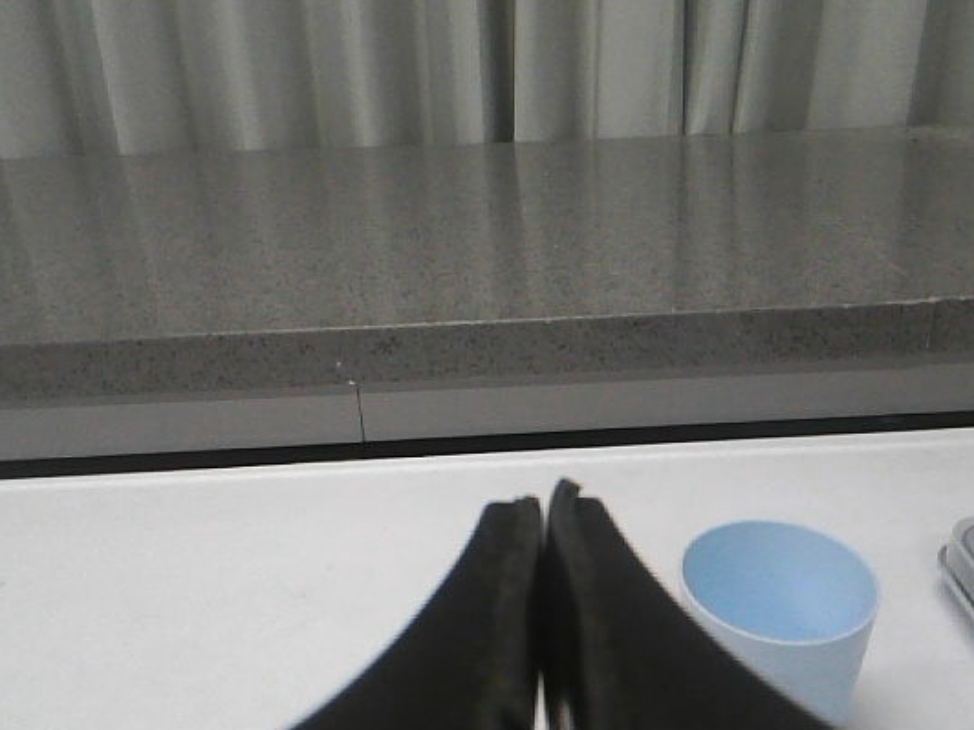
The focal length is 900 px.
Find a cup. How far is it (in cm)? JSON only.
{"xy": [779, 591], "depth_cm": 39.2}
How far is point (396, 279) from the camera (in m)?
0.65
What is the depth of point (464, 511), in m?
0.54
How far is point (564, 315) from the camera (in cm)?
57.2
